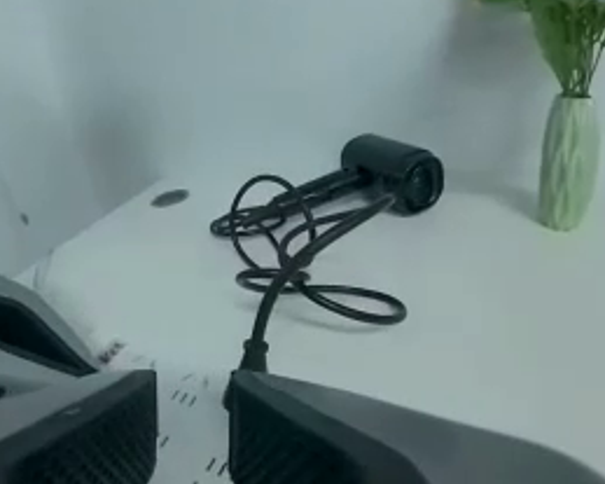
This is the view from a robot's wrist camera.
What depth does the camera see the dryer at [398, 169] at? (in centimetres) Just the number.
38.9
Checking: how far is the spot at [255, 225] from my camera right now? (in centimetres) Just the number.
42.1
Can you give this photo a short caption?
A black hair dryer with a tangled cord lies on a white table near a pale green vase.
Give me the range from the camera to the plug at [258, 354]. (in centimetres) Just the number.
17.1
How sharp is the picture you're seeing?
It's somewhat soft and hazy, but the main objects are still easy to make out.
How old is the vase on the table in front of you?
I can't tell the vase's age from a photo.
